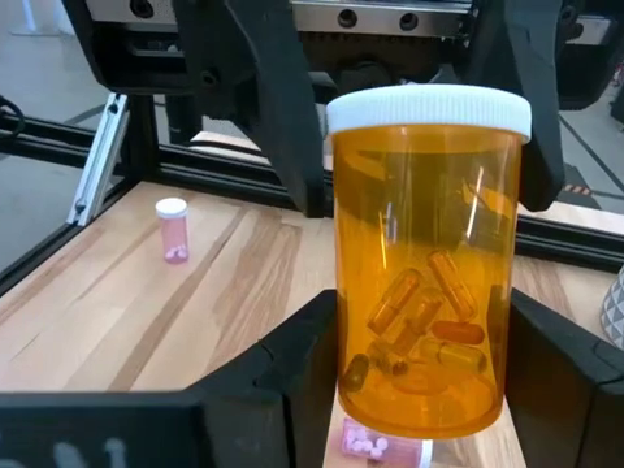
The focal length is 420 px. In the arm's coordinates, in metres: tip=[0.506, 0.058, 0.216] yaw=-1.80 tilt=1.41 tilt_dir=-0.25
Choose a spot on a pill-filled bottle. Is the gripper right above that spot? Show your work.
Pill-filled bottle: at (427, 265)
Going straight down, the gripper lands at: (414, 305)
Gap right in the picture ≈ -0.004 m
Gap up in the picture ≈ -0.017 m, ignoring height (the point only appears above the landing spot because of the viewpoint)
Picture right, in the arm's axes = (cos(yaw), sin(yaw)) = (cos(-1.80), sin(-1.80)) = (-0.227, -0.974)
Picture up, in the arm's axes = (-sin(yaw), cos(yaw)) = (0.974, -0.227)
Move = gap right × picture right + gap up × picture up = -0.004 × (-0.227, -0.974) + (-0.017) × (0.974, -0.227) = (-0.016, 0.008) m
Target = tip + move = (0.506, 0.058) + (-0.016, 0.008) = (0.490, 0.066) m
Distance to move = √((-0.016)² + 0.008²) = 0.018 m
Lined up (within 0.02 m)? 0.018 < 0.02, so yes
